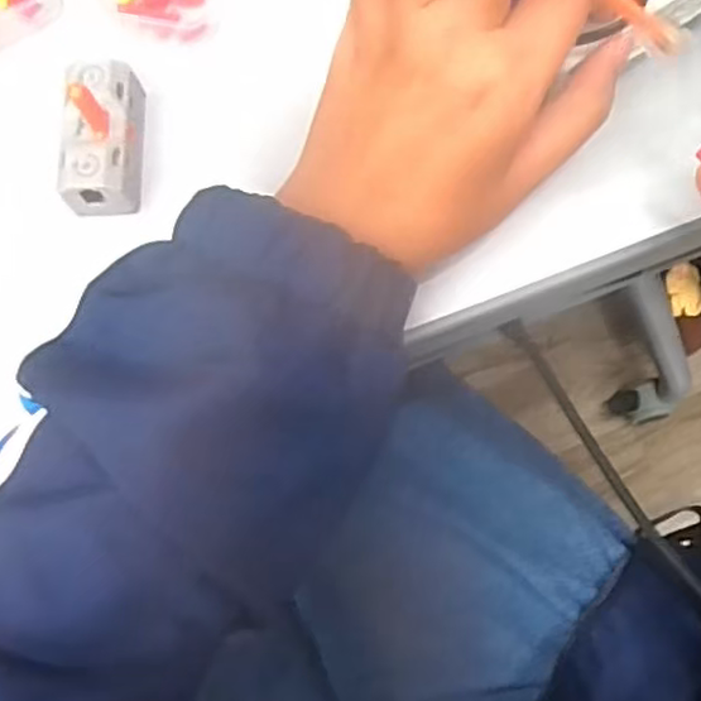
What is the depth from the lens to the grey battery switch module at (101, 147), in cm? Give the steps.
Opposite edges: (106, 59), (99, 216)
Actual span parallel to the image plane ≈ 5.8 cm
Span in the image = sqrt((106 - 99)^2 + (216 - 59)^2) = 157 px
Focal length ≈ 810 px
Depth = focal length * actual span / span in the image = 810 * 5.8 / 157 = 29.9 cm
